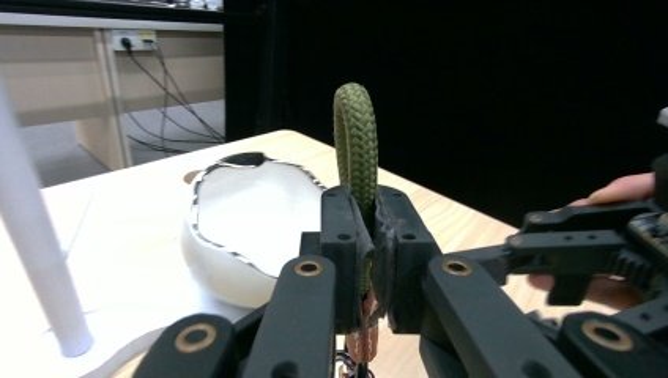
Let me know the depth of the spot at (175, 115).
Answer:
181.3 centimeters
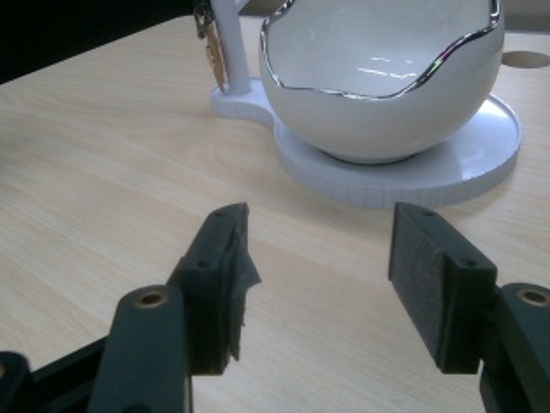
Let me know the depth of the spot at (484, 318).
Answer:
7.1 centimeters
